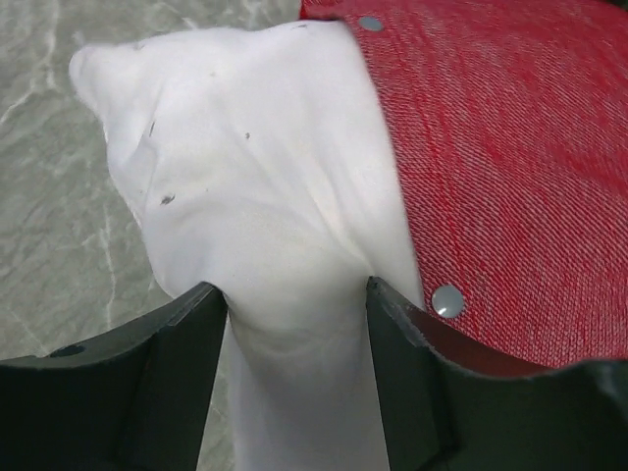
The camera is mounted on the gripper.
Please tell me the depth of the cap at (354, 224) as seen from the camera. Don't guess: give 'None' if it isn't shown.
None
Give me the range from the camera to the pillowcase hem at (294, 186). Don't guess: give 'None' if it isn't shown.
I'd say 14.7 cm.
